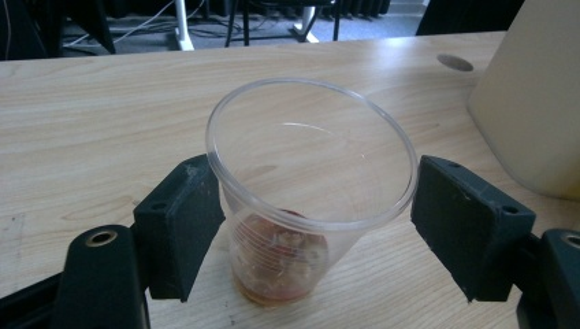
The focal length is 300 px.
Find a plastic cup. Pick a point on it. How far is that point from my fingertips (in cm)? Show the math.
Where the fingertips would meet: at (315, 184), depth ≈ 11.4 cm
Plastic cup: at (315, 211), depth ≈ 18.6 cm
Forward = object depth - fingertip depth = 18.6 - 11.4 = 7.2 cm
Right of the fingertips ≈ 0.6 cm
Down from the fingertips ≈ 2.2 cm
Straight-line distance = sqrt(forward^2 + right^2 + down^2) = sqrt(7.2^2 + 0.6^2 + 2.2^2) = 7.6 cm
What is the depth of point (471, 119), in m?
0.304
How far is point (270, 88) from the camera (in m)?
0.118
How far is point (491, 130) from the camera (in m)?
0.276
